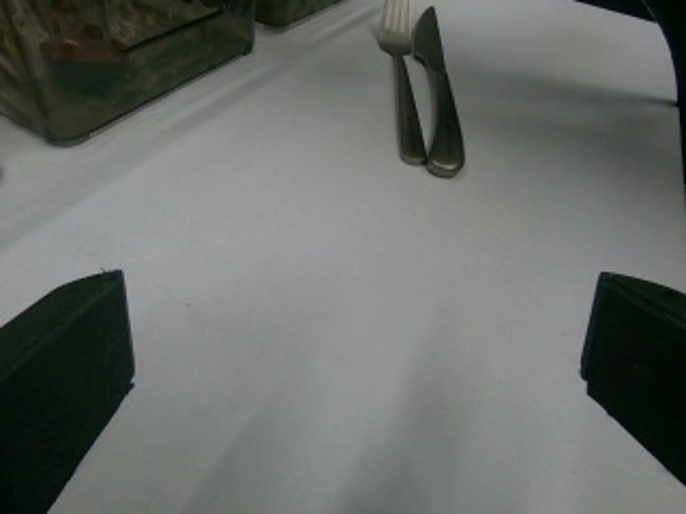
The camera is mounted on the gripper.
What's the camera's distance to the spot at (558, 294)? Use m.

0.191 m

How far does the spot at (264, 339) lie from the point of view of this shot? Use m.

0.152 m

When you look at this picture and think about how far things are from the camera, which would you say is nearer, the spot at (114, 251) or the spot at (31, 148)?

The spot at (114, 251)

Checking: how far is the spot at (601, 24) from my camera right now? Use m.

0.443 m

